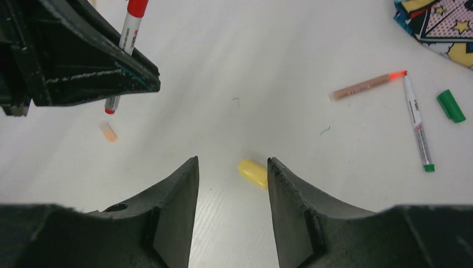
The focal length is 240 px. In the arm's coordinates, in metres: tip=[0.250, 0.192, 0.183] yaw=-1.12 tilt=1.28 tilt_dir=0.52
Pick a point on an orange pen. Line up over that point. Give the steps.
Orange pen: at (378, 81)
Where the gripper would land: (262, 197)
Gap right in the image ≈ 0.162 m
Gap up in the image ≈ 0.147 m
Image right, in the arm's axes = (cos(yaw), sin(yaw)) = (cos(-1.12), sin(-1.12)) = (0.436, -0.900)
Image up, in the arm's axes = (-sin(yaw), cos(yaw)) = (0.900, 0.436)
Move = gap right × image right + gap up × image up = 0.162 × (0.436, -0.900) + 0.147 × (0.900, 0.436) = (0.203, -0.082) m
New position = tip + move = (0.250, 0.192) + (0.203, -0.082) = (0.453, 0.110) m
Distance to move = √(0.203² + (-0.082)²) = 0.219 m
Lined up already (within 0.02 m)? 0.219 ≥ 0.02, so no
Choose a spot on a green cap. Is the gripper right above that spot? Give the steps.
Green cap: at (445, 99)
Where the gripper would land: (262, 197)
Gap right in the image ≈ 0.232 m
Gap up in the image ≈ 0.112 m
Image right, in the arm's axes = (cos(yaw), sin(yaw)) = (cos(-1.12), sin(-1.12)) = (0.436, -0.900)
Image up, in the arm's axes = (-sin(yaw), cos(yaw)) = (0.900, 0.436)
Move = gap right × image right + gap up × image up = 0.232 × (0.436, -0.900) + 0.112 × (0.900, 0.436) = (0.202, -0.160) m
New position = tip + move = (0.250, 0.192) + (0.202, -0.160) = (0.452, 0.032) m
Distance to move = √(0.202² + (-0.160)²) = 0.258 m
Lined up (within 0.02 m)? 0.258 ≥ 0.02, so no
